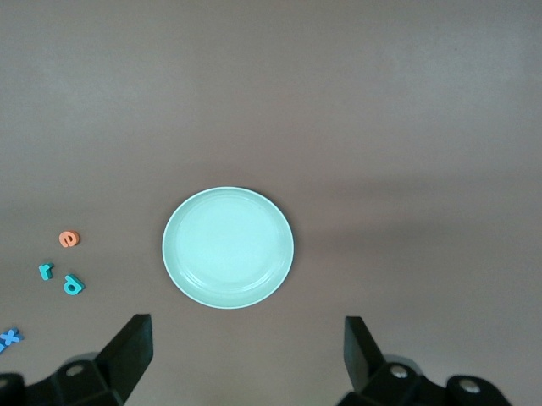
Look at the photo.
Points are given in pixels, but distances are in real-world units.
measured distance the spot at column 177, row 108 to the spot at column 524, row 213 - 577 mm
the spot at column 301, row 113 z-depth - 479 mm
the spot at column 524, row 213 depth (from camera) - 535 mm
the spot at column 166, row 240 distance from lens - 493 mm
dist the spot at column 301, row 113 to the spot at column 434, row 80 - 202 mm
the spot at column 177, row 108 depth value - 469 mm
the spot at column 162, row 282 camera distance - 531 mm
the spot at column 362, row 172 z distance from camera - 505 mm
